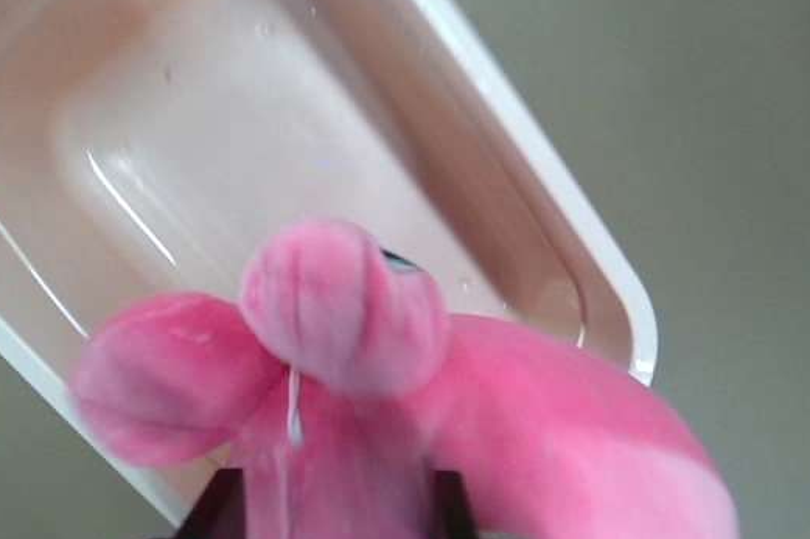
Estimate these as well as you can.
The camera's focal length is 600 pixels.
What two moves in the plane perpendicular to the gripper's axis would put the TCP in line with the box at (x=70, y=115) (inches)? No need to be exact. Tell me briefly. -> You'd move 7in left and 6in up.
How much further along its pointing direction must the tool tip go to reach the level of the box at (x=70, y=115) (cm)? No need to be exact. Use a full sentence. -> The gripper's remaining advance to be level with the box at (x=70, y=115) is 22cm.
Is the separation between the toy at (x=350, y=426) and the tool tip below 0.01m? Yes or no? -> no
